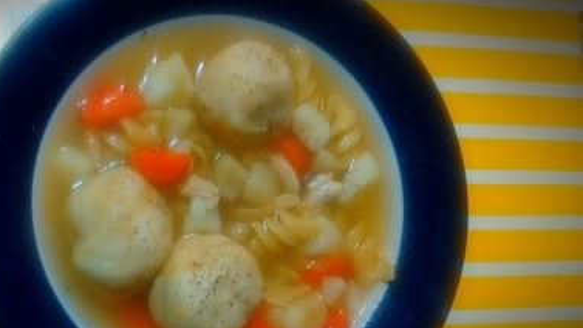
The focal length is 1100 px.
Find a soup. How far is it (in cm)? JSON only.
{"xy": [217, 203], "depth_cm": 50.1}
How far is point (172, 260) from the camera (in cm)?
48.0
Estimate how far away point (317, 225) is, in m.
0.511
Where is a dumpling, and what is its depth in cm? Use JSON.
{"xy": [119, 228], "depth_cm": 47.0}
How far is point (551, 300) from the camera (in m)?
0.561
